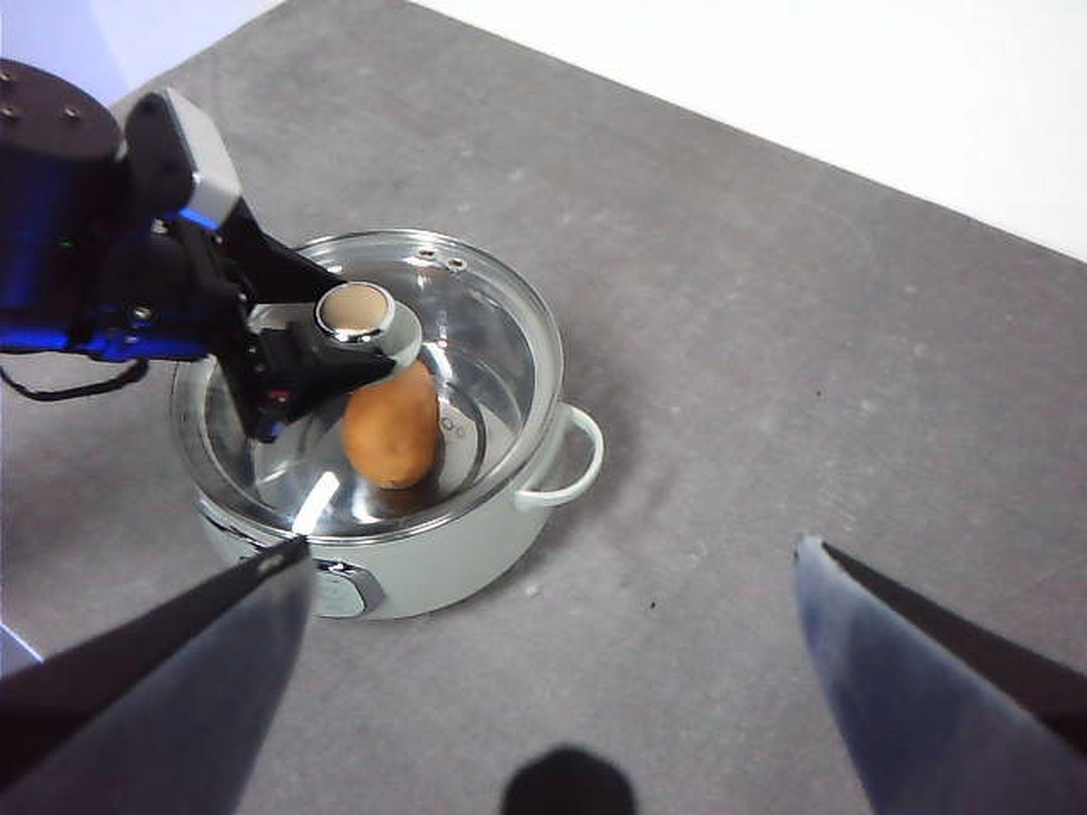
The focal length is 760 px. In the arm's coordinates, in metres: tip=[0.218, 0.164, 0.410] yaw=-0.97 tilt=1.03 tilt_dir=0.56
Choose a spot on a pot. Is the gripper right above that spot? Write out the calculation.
Pot: at (495, 544)
Spot straight below the gripper: below the image
Offset right in the image ≈ -0.016 m
Offset up in the image ≈ 0.160 m
Image right, in the arm's axes = (cos(yaw), sin(yaw)) = (cos(-0.97), sin(-0.97)) = (0.565, -0.825)
Image up, in the arm's axes = (-sin(yaw), cos(yaw)) = (0.825, 0.565)
Move = offset right × image right + offset up × image up = -0.016 × (0.565, -0.825) + 0.160 × (0.825, 0.565) = (0.123, 0.104) m
Target = tip + move = (0.218, 0.164) + (0.123, 0.104) = (0.341, 0.268) m
Length of the move = √(0.123² + 0.104²) = 0.161 m
Lined up (within 0.02 m)? 0.161 ≥ 0.02, so no
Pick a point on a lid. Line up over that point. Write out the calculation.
Lid: at (495, 331)
Spot straight below the gripper: below the image
Offset right in the image ≈ -0.024 m
Offset up in the image ≈ 0.300 m
Image right, in the arm's axes = (cos(yaw), sin(yaw)) = (cos(-0.97), sin(-0.97)) = (0.565, -0.825)
Image up, in the arm's axes = (-sin(yaw), cos(yaw)) = (0.825, 0.565)
Move = offset right × image right + offset up × image up = -0.024 × (0.565, -0.825) + 0.300 × (0.825, 0.565) = (0.234, 0.189) m
Target = tip + move = (0.218, 0.164) + (0.234, 0.189) = (0.452, 0.353) m
Length of the move = √(0.234² + 0.189²) = 0.301 m
Lined up before moving (within 0.02 m)? 0.301 ≥ 0.02, so no
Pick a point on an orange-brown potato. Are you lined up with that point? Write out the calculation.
Orange-brown potato: at (394, 427)
Spot straight below the gripper: below the image
Offset right in the image ≈ -0.084 m
Offset up in the image ≈ 0.227 m
Image right, in the arm's axes = (cos(yaw), sin(yaw)) = (cos(-0.97), sin(-0.97)) = (0.565, -0.825)
Image up, in the arm's axes = (-sin(yaw), cos(yaw)) = (0.825, 0.565)
Move = offset right × image right + offset up × image up = -0.084 × (0.565, -0.825) + 0.227 × (0.825, 0.565) = (0.140, 0.198) m
Target = tip + move = (0.218, 0.164) + (0.140, 0.198) = (0.358, 0.362) m
Length of the move = √(0.140² + 0.198²) = 0.242 m
Lined up (within 0.02 m)? 0.242 ≥ 0.02, so no
